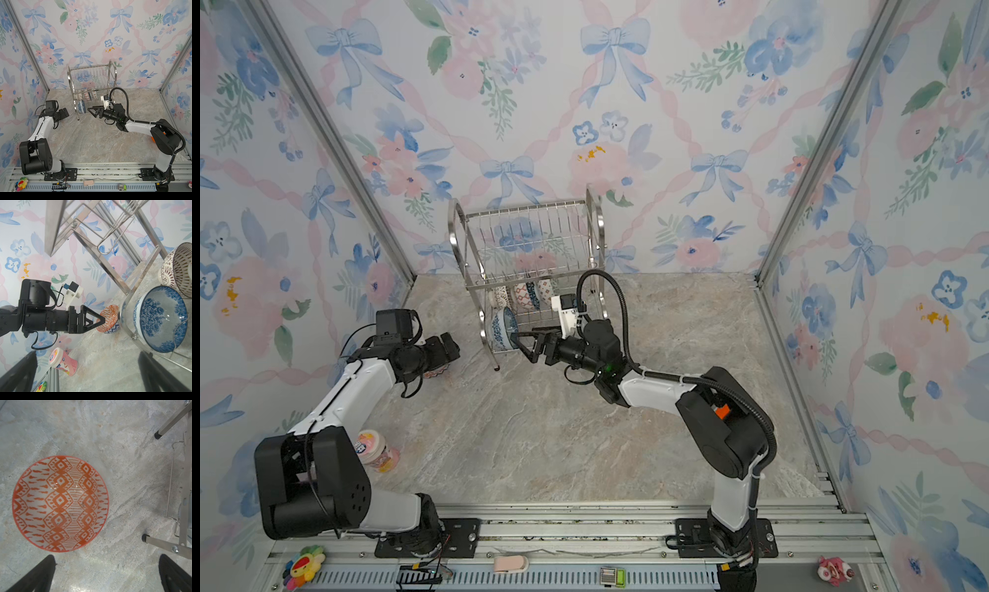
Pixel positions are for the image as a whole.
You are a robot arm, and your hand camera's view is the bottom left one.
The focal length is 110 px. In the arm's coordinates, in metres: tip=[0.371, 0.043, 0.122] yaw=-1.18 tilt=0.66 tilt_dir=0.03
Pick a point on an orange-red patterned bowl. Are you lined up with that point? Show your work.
Orange-red patterned bowl: at (60, 503)
Spot straight below the gripper: (90, 536)
Error right in the picture ≈ -0.052 m
Error up in the picture ≈ 0.054 m
Picture right, in the arm's axes = (cos(yaw), sin(yaw)) = (cos(-1.18), sin(-1.18)) = (0.381, -0.925)
Picture up, in the arm's axes = (-sin(yaw), cos(yaw)) = (0.925, 0.381)
Move = error right × picture right + error up × picture up = -0.052 × (0.381, -0.925) + 0.054 × (0.925, 0.381) = (0.030, 0.069) m
New position = tip + move = (0.371, 0.043) + (0.030, 0.069) = (0.401, 0.112) m
Distance to move = √(0.030² + 0.069²) = 0.075 m
Lined up (within 0.02 m)? 0.075 ≥ 0.02, so no
